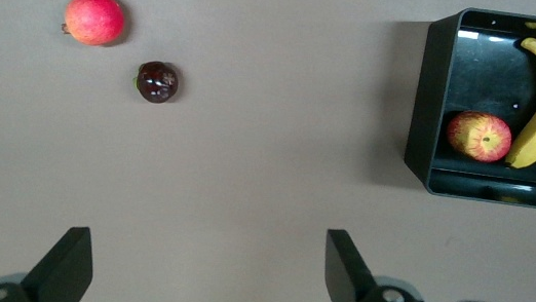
- Is the box located at (477, 68) neither left of the centre nor in the exact middle of the photo? Answer in JSON.
- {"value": "yes"}
- Trimming the image from the bottom edge upward, which of the dark maroon fruit located at (155, 79) or the apple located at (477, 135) stays visible longer? Answer in JSON.
- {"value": "the dark maroon fruit"}
- Which edge of the photo, right or left, is the apple nearer to? Answer in JSON.
- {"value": "right"}
- Would lifting the dark maroon fruit located at (155, 79) straight up in the picture leave it on the right side of the image? Answer in JSON.
- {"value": "no"}
- To touch the apple and then the dark maroon fruit located at (155, 79), should the gripper travel to the left or right? Answer in JSON.
- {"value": "left"}
